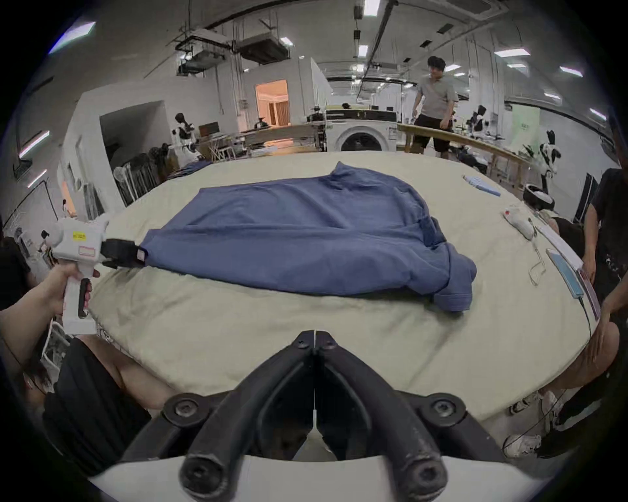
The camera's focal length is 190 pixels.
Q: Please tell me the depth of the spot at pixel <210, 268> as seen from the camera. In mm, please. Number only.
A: 251
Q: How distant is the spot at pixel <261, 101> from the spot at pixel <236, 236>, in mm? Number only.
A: 7025
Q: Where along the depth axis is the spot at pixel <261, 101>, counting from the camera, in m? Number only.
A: 4.845
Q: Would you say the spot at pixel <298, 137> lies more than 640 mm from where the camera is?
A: yes
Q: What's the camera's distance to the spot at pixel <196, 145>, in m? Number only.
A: 3.038
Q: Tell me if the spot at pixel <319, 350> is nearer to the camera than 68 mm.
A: no
